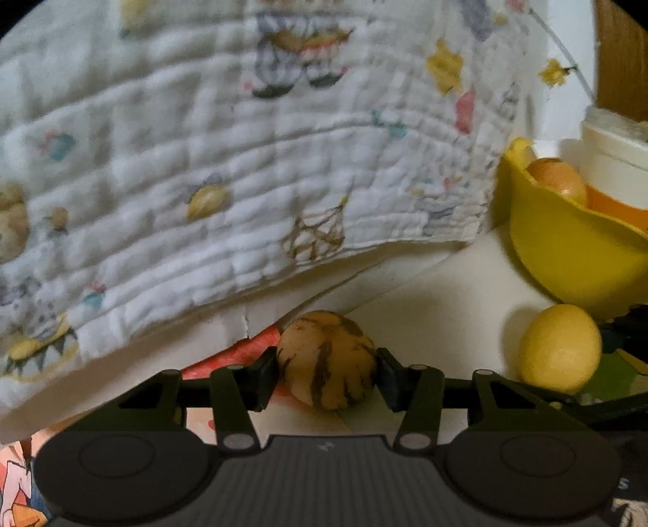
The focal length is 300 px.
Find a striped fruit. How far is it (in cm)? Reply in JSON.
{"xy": [328, 358], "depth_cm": 13.1}
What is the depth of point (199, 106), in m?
0.077
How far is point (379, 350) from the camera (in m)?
0.148
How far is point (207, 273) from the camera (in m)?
0.107
